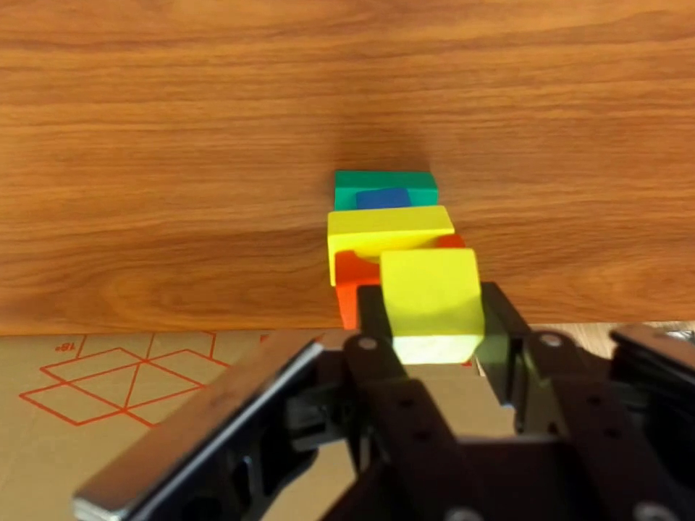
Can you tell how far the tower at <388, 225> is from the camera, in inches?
10.2
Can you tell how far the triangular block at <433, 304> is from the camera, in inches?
6.3
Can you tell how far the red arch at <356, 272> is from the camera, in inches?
9.5
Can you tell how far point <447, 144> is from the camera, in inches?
12.7
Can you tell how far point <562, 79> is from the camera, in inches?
12.0
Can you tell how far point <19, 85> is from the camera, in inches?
12.0
